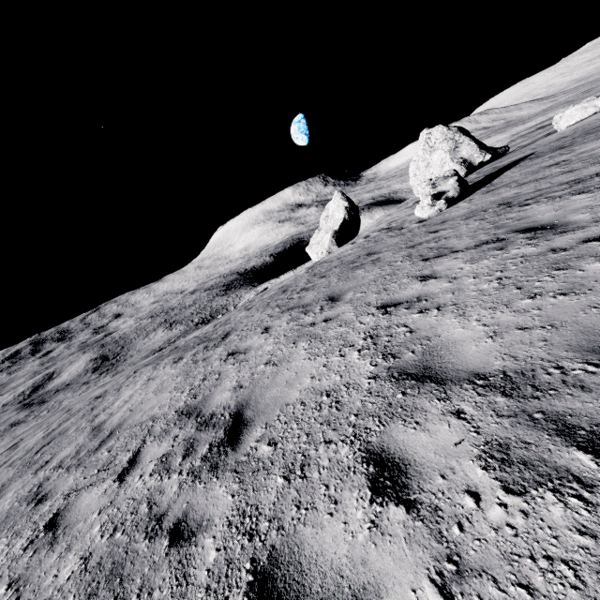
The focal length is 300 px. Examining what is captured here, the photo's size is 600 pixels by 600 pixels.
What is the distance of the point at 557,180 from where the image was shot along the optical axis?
7629mm

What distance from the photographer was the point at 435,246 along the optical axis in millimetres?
7355

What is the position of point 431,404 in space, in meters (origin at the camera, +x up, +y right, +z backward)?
(-0.93, 1.17, -2.66)

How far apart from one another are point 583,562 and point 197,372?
7279 millimetres

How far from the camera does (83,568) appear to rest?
2953 mm

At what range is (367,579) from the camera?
169 centimetres

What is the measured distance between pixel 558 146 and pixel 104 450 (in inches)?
731

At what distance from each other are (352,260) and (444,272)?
247 inches

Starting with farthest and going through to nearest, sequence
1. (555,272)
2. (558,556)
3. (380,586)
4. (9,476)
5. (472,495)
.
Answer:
(9,476)
(555,272)
(472,495)
(380,586)
(558,556)

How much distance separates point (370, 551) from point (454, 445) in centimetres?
89

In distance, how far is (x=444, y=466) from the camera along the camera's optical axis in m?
2.07

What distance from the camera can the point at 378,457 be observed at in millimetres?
2428

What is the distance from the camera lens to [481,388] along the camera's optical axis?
2539mm

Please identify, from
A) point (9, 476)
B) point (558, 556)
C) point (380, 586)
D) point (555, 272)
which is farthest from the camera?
point (9, 476)

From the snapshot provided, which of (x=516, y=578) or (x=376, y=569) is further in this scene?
(x=376, y=569)

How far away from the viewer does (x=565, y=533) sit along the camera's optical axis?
4.78ft

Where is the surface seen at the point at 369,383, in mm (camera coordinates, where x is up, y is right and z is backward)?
(-953, 793, -3406)

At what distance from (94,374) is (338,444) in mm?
82351

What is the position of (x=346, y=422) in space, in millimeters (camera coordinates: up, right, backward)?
(-1227, 466, -3010)

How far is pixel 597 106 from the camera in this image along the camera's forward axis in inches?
718

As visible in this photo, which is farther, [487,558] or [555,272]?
[555,272]

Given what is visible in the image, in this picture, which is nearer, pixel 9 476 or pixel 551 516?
pixel 551 516

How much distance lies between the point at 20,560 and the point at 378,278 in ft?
23.8
